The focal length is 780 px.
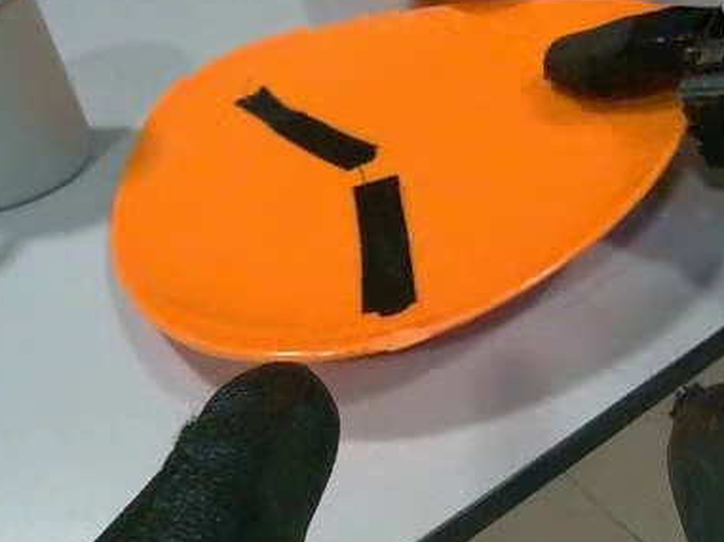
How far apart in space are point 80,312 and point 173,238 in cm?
4.3

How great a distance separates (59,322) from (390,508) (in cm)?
14.6

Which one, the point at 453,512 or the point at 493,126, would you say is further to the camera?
the point at 493,126

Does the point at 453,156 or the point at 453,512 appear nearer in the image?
the point at 453,512

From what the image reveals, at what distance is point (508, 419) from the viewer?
22.4 cm

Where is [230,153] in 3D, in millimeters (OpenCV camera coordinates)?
(-56, -50, 344)

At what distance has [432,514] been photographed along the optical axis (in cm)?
20.4

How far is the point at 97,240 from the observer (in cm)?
32.0

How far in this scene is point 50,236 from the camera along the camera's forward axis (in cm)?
32.8

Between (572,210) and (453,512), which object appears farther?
(572,210)

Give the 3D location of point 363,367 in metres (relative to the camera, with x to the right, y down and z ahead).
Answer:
(0.001, 0.031, 0.246)

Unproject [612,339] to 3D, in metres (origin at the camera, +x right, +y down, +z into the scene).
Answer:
(0.080, 0.022, 0.240)

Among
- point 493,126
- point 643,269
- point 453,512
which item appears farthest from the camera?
point 493,126

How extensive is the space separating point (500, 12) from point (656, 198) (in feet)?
0.454

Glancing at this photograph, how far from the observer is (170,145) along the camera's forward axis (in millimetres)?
347

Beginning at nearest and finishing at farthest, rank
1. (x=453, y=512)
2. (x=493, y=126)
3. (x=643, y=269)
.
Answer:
(x=453, y=512)
(x=643, y=269)
(x=493, y=126)

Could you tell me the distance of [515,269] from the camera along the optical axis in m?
0.258

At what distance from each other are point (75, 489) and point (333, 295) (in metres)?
0.101

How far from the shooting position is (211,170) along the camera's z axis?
33.6 cm

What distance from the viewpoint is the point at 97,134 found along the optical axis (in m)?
0.388

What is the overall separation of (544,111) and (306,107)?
0.107 m

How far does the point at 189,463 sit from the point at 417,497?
0.483 feet

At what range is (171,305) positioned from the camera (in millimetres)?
265
